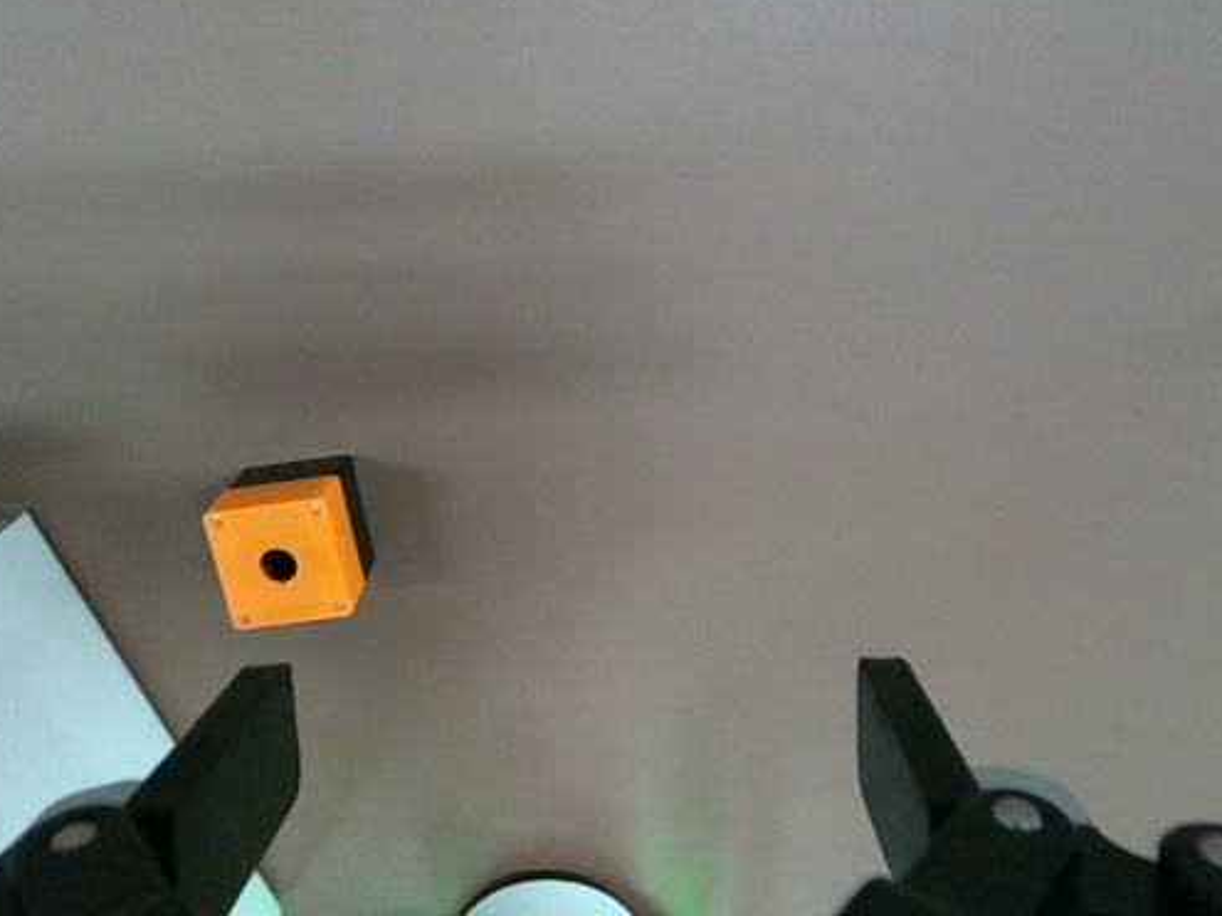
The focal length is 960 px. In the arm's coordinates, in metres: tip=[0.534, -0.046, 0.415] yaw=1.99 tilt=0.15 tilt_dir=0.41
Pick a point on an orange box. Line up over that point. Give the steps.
Orange box: at (285, 532)
Where the gripper would land: (615, 242)
Offset right in the image ≈ -0.193 m
Offset up in the image ≈ -0.155 m
Image right, in the arm's axes = (cos(yaw), sin(yaw)) = (cos(1.99), sin(1.99)) = (-0.407, 0.913)
Image up, in the arm's axes = (-sin(yaw), cos(yaw)) = (-0.913, -0.407)
Move = offset right · image right + offset up · image up = -0.193 · (-0.407, 0.913) + (-0.155) · (-0.913, -0.407) = (0.220, -0.113) m
Goal = tip + move = (0.534, -0.046) + (0.220, -0.113) = (0.754, -0.159) m
Distance to move = √(0.220² + (-0.113)²) = 0.247 m
Lined up already (within 0.02 m)? 0.247 ≥ 0.02, so no
